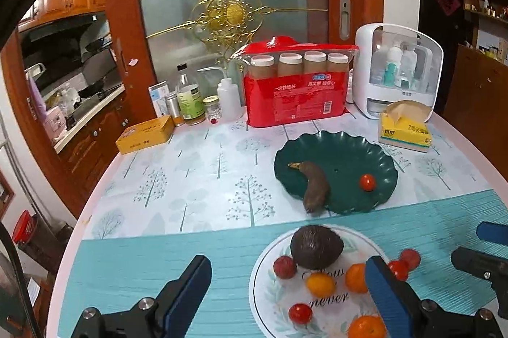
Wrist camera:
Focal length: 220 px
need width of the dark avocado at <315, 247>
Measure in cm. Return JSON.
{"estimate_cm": 6.3}
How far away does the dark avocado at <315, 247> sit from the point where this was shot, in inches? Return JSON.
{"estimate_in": 10.5}
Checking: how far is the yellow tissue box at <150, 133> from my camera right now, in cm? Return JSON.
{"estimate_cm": 54.2}
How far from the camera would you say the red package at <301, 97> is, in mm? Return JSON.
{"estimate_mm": 529}
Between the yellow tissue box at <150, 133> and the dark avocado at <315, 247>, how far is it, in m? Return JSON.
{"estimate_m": 0.566}
